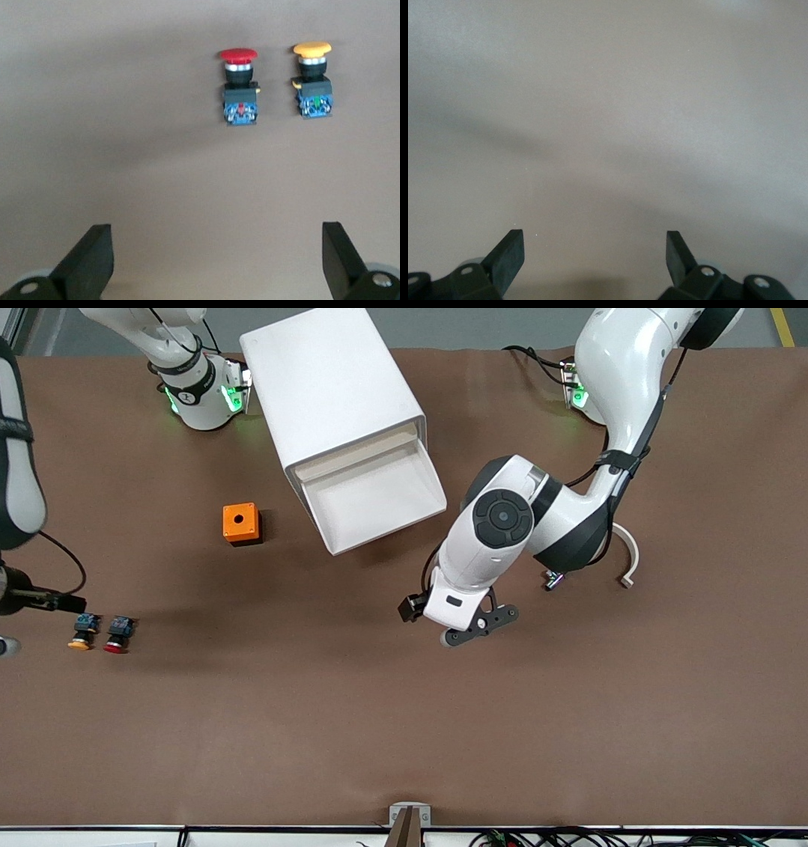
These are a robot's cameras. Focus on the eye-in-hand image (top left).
What distance along the pointing axis separates the jaws from the orange-capped twin at pixel x=313, y=85? [cm]
21.6 centimetres
How far left or right of the fingertips is the orange-capped twin at pixel x=313, y=85? [cm]
8.9 centimetres to the right
Aligning with the red-capped button at pixel x=239, y=90. Lateral correction? Vertical correction? [cm]
1.1 centimetres to the right; 4.5 centimetres up
fingertips to the red-capped button at pixel x=239, y=90, forward component along the gripper's axis only? [cm]
21.1 centimetres
